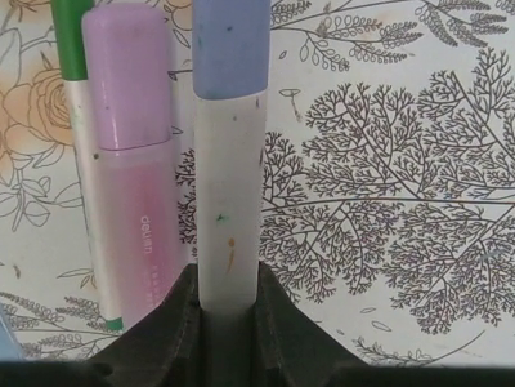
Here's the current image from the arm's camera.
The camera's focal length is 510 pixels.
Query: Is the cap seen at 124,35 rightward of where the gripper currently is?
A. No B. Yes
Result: A. No
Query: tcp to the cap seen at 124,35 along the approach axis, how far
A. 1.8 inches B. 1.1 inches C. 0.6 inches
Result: A. 1.8 inches
